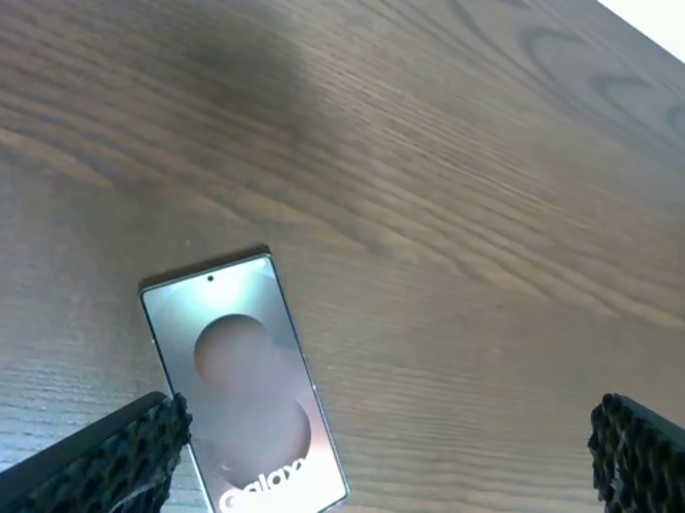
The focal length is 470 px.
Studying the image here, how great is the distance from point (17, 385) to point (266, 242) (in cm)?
14.7

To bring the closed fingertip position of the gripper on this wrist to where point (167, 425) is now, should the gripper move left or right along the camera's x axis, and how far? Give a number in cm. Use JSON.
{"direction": "left", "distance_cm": 4.3}

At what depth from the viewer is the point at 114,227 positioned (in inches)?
10.76

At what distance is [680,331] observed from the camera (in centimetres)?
48.1

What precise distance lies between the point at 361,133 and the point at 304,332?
0.152 metres

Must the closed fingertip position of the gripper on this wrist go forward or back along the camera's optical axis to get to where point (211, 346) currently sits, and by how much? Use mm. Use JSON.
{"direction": "forward", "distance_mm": 181}

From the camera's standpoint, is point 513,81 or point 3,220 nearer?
point 3,220

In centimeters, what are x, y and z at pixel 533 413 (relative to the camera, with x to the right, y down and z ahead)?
(16.2, 13.4, 37.8)

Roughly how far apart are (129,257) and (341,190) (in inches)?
5.59

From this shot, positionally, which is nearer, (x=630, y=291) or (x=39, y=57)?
(x=39, y=57)

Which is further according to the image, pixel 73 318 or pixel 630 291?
pixel 630 291

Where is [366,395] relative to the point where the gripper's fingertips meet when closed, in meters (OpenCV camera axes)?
(0.008, 0.062, 0.225)

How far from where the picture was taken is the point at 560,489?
378 mm

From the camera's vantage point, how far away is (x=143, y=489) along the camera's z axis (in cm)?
8.7

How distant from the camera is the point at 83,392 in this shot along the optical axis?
256 millimetres

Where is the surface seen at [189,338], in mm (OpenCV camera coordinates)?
(-86, 46, 272)

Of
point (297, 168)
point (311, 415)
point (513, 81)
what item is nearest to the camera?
point (311, 415)

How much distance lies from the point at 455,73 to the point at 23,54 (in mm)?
303

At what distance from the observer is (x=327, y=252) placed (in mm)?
323

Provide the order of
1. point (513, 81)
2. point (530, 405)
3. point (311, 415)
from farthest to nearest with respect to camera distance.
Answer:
point (513, 81) → point (530, 405) → point (311, 415)

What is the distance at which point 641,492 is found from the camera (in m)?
0.077

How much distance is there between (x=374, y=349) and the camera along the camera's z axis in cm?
32.7

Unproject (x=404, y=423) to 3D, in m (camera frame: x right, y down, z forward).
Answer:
(0.045, 0.120, 0.328)

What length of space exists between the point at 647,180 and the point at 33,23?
0.563m

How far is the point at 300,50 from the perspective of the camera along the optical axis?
0.336 meters

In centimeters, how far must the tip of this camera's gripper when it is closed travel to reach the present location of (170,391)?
21.0

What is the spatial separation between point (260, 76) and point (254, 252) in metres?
0.122
